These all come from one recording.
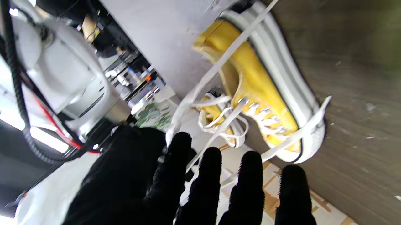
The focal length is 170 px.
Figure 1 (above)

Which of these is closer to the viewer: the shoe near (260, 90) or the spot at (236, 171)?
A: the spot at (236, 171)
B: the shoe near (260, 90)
B
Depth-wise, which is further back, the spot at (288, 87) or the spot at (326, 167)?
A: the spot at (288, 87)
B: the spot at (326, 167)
B
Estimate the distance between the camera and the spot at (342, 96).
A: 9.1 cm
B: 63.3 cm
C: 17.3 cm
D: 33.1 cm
C
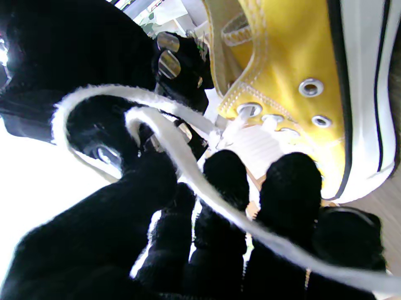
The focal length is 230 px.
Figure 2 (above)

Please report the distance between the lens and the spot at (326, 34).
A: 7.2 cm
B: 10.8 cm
A
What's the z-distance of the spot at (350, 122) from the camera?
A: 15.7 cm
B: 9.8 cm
B
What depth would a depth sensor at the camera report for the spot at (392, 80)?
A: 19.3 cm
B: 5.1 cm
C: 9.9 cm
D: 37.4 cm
C
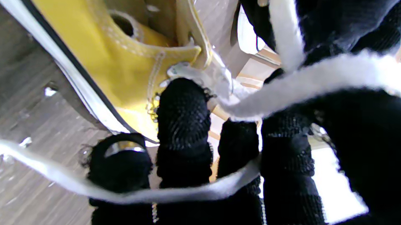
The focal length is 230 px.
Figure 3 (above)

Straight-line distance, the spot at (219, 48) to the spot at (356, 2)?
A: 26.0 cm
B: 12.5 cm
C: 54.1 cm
A
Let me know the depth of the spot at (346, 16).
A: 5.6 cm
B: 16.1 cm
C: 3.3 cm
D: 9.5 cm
D
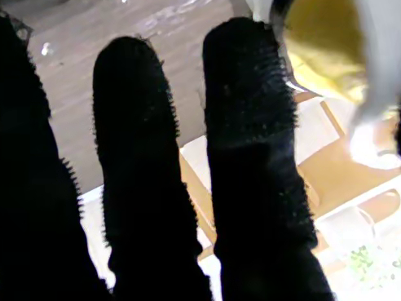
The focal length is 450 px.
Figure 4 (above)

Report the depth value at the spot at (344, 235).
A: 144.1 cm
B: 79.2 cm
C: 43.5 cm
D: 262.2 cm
C
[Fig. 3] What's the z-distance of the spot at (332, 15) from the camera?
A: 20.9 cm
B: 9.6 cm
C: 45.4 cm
B
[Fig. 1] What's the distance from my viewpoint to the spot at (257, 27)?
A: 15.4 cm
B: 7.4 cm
A
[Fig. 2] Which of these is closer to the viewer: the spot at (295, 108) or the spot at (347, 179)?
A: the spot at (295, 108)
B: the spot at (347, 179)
A
